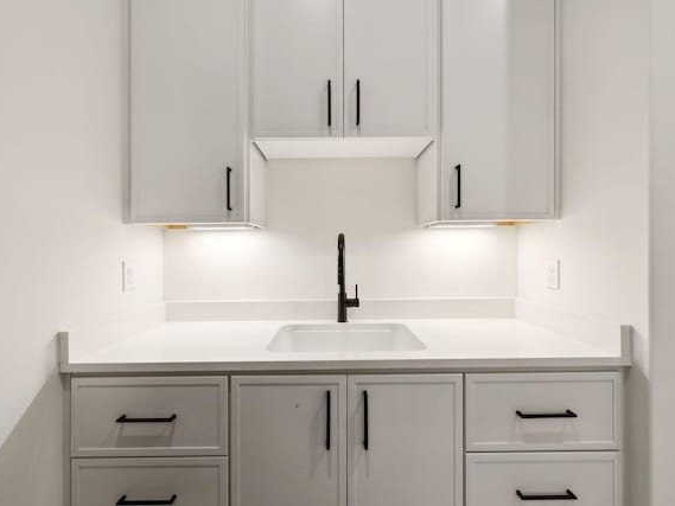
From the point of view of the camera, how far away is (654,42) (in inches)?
47.5

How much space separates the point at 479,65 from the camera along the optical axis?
1.61m

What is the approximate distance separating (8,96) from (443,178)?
138 cm

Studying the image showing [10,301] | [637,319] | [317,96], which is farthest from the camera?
[317,96]

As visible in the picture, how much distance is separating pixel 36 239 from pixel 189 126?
2.25ft

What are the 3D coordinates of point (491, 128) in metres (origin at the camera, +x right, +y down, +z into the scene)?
(0.60, -0.48, 1.61)

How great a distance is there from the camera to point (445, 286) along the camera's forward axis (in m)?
2.03

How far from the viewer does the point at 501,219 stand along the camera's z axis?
1.62m

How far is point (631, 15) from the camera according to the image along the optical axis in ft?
4.19

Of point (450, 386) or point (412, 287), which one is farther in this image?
point (412, 287)

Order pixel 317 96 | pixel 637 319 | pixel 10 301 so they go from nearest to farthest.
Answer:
pixel 10 301 → pixel 637 319 → pixel 317 96

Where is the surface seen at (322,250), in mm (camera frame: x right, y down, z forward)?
(-76, -12, 2019)

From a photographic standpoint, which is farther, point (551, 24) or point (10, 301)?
point (551, 24)

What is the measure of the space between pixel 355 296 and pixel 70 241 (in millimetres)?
1177

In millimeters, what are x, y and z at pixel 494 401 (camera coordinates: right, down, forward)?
(493, 467, 1304)

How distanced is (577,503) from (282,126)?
1629 millimetres

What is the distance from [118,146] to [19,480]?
1.12 meters

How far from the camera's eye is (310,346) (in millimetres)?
1890

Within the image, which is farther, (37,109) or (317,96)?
(317,96)

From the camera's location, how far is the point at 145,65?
1591 millimetres

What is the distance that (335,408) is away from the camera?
129 cm

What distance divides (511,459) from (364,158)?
4.51 feet

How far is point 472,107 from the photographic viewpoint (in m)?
1.61
